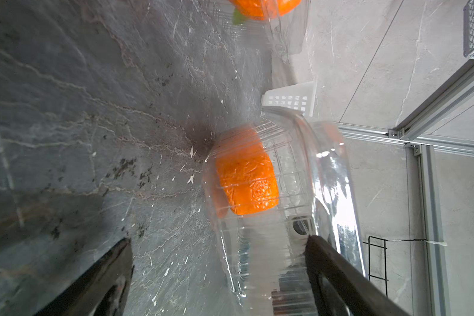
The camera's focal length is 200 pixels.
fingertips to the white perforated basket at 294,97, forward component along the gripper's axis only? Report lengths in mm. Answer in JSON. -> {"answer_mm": 333}
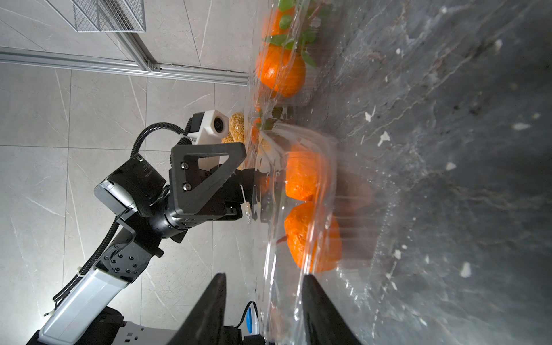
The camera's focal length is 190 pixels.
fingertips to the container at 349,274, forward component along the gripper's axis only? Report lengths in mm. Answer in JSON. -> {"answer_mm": 54}
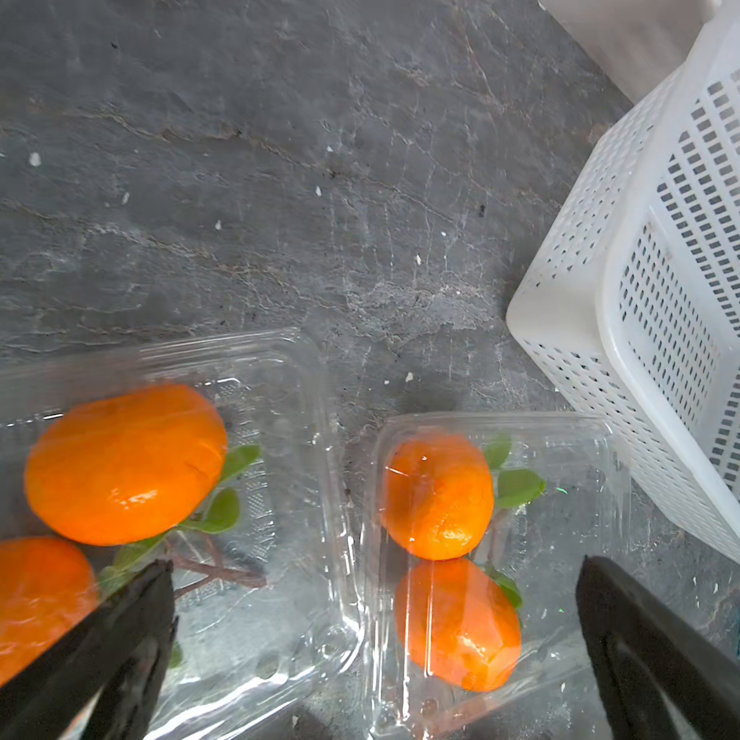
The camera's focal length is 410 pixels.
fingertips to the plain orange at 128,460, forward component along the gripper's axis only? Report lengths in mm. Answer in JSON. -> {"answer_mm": 49}
